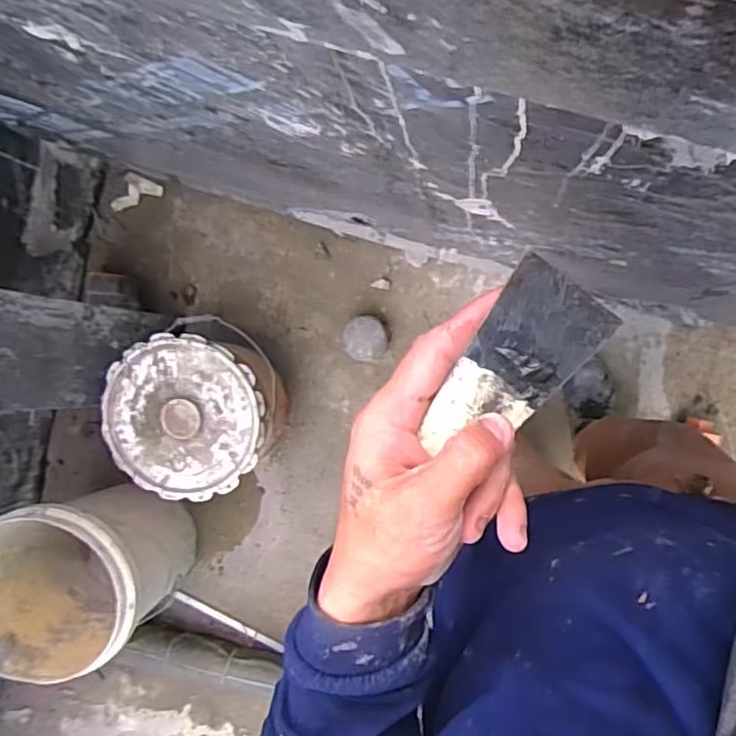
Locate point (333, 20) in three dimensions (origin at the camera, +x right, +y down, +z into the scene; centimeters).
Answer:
(-1.2, -15.0, 29.3)

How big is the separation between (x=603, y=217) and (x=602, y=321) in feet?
1.244

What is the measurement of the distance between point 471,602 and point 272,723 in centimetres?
18.8

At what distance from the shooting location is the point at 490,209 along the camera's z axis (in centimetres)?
70.8

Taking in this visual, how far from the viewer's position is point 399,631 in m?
0.311

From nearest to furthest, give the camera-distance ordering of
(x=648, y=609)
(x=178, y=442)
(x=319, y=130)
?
(x=648, y=609), (x=319, y=130), (x=178, y=442)

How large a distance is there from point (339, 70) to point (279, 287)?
0.971 m

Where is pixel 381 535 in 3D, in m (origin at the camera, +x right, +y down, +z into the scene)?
(0.007, 0.072, 0.260)

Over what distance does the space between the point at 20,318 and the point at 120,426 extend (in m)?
0.266

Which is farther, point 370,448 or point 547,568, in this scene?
point 547,568

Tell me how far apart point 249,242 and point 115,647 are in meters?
0.821

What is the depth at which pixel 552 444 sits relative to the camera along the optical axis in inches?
50.03

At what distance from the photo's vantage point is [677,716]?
0.244 metres

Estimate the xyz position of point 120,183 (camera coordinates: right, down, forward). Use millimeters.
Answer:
(-488, -366, 1391)

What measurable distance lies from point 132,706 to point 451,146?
155.3 centimetres

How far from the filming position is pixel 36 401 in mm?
1180

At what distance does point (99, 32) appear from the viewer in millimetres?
494

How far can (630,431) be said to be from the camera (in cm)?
90.1

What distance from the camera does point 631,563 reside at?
1.219ft

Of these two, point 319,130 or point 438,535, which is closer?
point 438,535

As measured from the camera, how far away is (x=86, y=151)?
4.203 feet

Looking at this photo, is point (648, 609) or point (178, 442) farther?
point (178, 442)

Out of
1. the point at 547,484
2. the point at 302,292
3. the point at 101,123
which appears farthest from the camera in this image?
the point at 302,292
